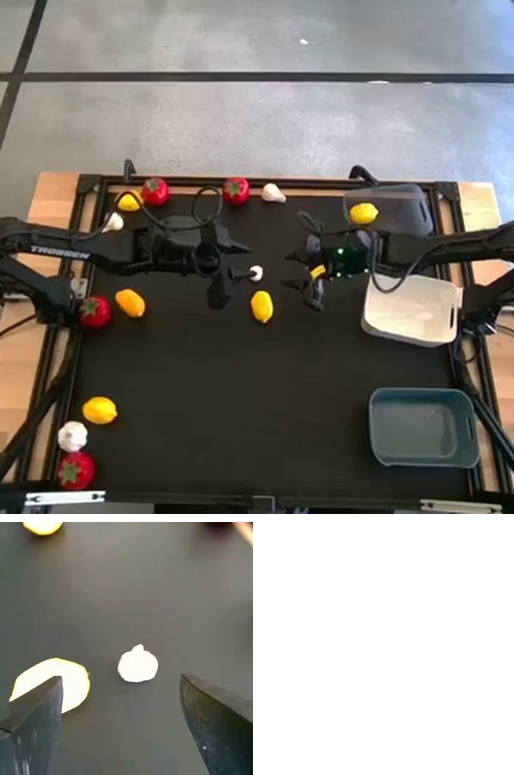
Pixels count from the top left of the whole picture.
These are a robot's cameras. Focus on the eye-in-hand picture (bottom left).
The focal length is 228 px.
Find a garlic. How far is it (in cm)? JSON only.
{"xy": [138, 665], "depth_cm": 22.6}
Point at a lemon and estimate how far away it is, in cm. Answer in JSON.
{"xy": [73, 682], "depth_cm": 19.1}
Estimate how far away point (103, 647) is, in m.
0.254
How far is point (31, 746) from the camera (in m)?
0.067
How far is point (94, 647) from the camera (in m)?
0.255
